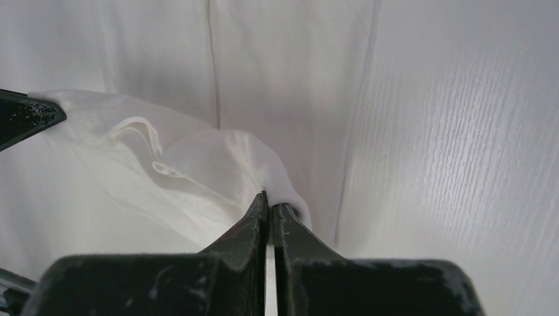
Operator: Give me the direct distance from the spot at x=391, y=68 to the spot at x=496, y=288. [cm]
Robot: 17.5 centimeters
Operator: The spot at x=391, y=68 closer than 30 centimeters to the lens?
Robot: Yes
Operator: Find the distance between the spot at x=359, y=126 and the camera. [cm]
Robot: 20.0 centimeters
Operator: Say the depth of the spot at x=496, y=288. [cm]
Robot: 20.3 centimeters
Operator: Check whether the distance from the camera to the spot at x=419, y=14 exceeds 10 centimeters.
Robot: Yes
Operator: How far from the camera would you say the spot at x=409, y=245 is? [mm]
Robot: 215 millimeters
